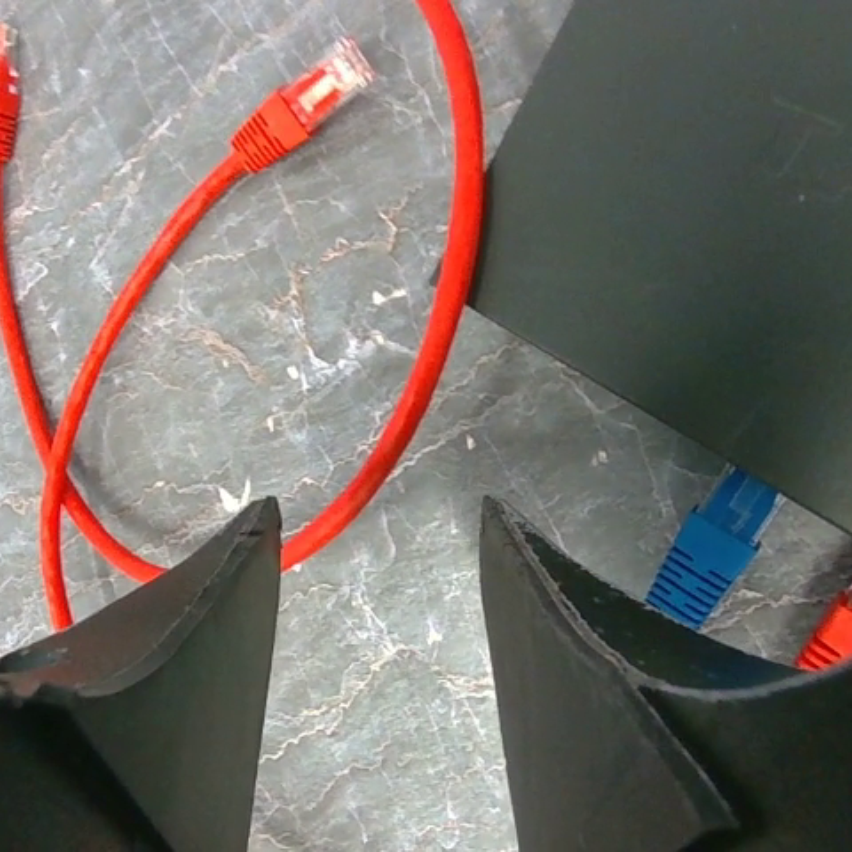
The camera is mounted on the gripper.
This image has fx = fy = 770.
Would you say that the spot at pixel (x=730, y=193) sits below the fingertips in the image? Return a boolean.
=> False
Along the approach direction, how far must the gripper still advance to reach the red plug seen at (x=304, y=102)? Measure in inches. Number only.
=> 3.8
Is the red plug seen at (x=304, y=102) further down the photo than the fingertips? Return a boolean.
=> False
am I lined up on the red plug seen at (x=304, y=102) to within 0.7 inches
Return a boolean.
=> False
